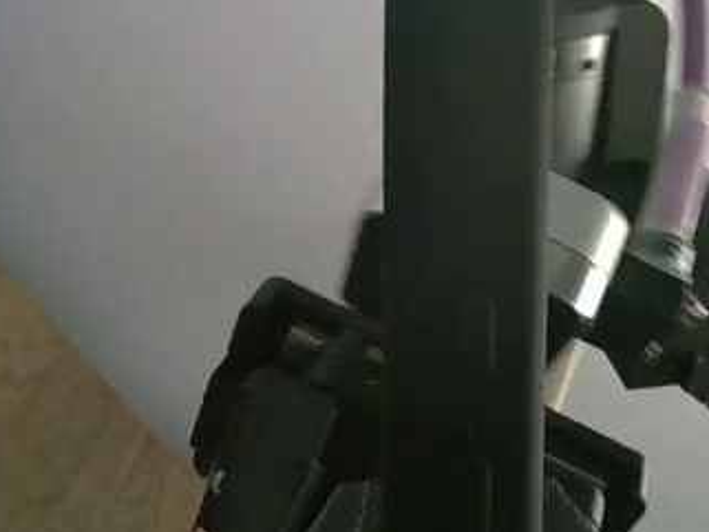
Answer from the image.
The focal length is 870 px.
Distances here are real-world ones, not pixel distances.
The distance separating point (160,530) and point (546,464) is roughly 19.5 inches.
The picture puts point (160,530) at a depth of 25.0 inches.
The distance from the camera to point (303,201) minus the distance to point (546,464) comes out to 19.7 inches.
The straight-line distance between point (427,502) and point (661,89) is 8.3 inches.
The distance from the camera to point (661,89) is 9.7 inches.
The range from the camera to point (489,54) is 2.5 inches.
